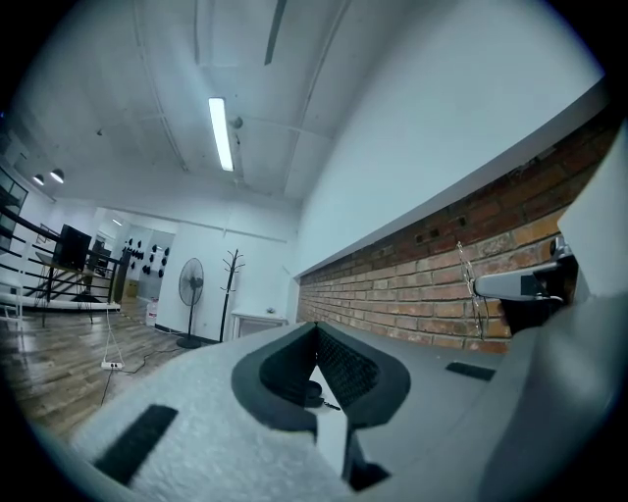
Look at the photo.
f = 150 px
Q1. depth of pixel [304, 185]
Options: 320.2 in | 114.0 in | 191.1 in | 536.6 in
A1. 114.0 in

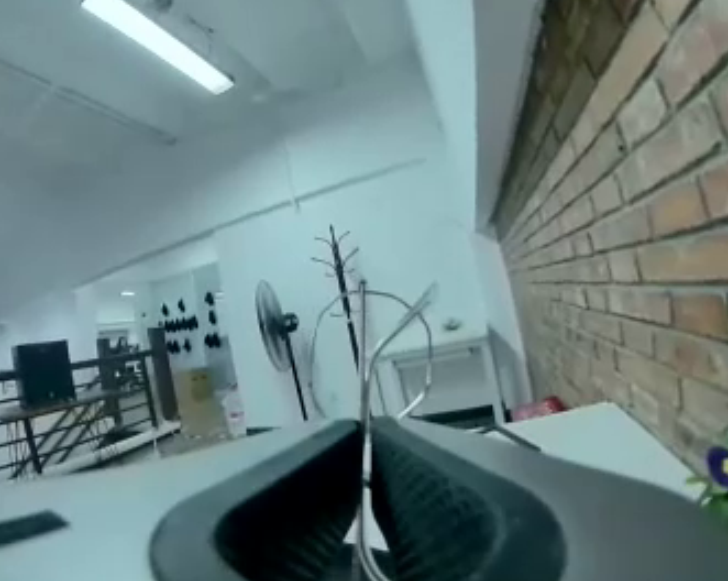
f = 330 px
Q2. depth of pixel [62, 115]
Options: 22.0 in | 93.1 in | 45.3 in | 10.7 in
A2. 93.1 in

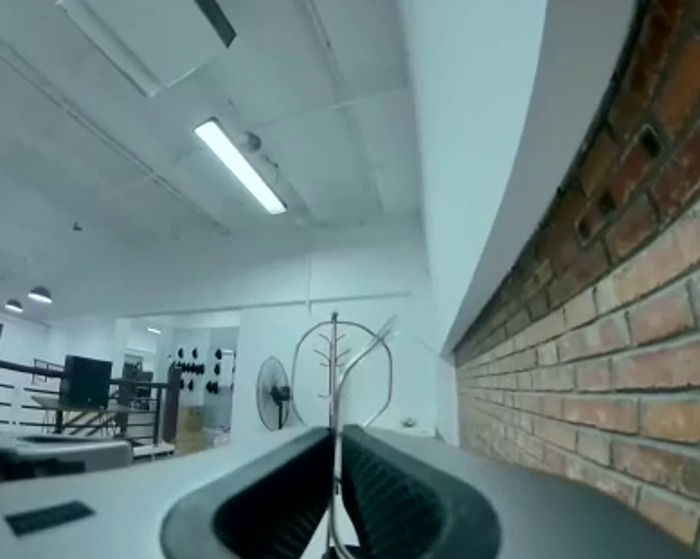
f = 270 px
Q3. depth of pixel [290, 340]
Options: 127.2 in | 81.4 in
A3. 127.2 in

